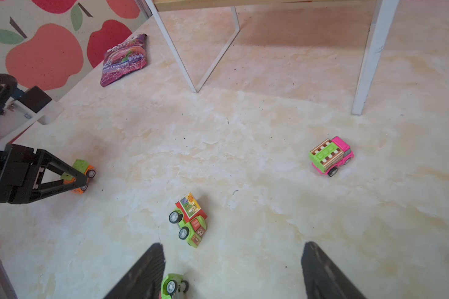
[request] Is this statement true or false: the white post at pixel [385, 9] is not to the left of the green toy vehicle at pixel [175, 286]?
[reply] True
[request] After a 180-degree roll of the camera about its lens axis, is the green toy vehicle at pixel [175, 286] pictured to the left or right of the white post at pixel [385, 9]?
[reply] Right
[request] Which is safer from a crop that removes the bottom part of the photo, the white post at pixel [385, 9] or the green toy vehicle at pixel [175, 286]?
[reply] The white post
